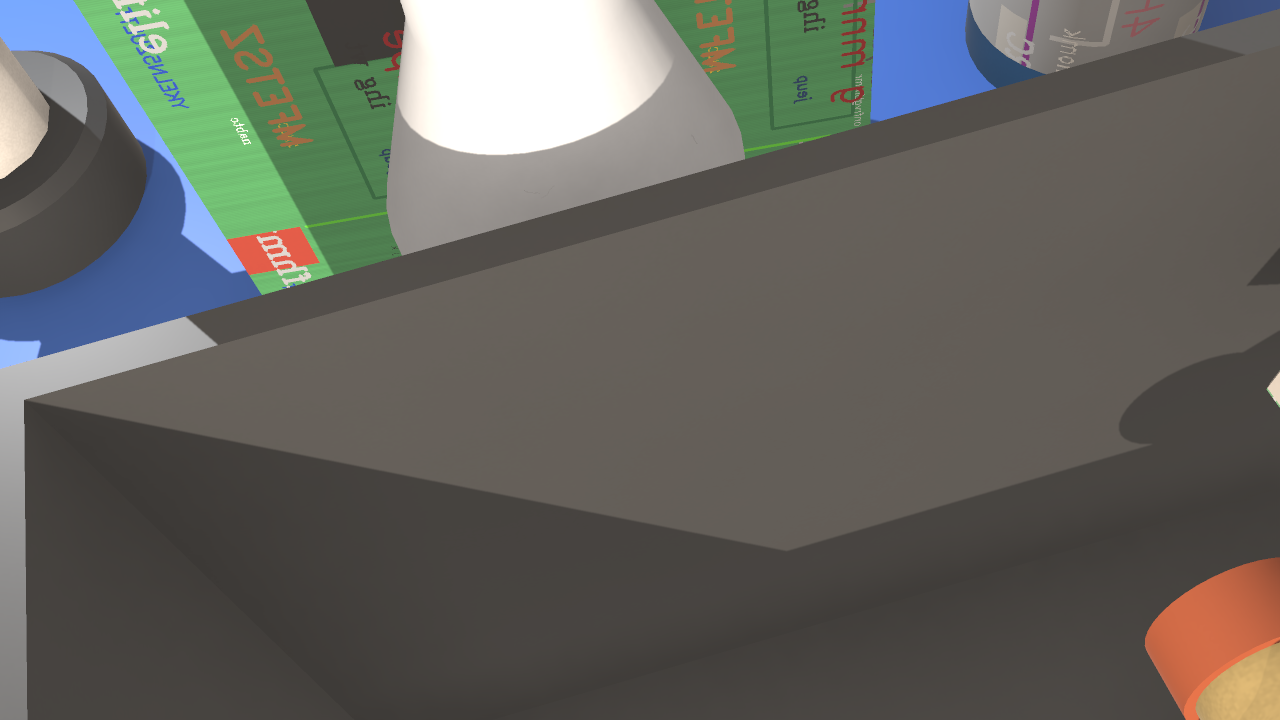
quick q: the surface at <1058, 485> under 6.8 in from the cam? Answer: No.
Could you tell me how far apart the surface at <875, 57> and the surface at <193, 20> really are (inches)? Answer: 8.6
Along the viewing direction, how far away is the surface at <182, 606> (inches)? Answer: 8.2
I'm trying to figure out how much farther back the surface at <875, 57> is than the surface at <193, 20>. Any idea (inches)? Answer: 5.7
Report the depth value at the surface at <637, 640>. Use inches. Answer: 11.7
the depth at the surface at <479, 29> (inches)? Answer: 6.9
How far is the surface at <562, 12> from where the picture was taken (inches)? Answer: 6.9
